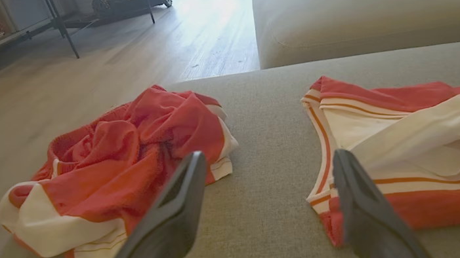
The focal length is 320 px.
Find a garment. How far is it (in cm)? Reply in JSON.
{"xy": [71, 213], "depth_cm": 23.8}
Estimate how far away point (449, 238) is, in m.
0.21
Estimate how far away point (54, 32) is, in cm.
265.8
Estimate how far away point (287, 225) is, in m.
0.24
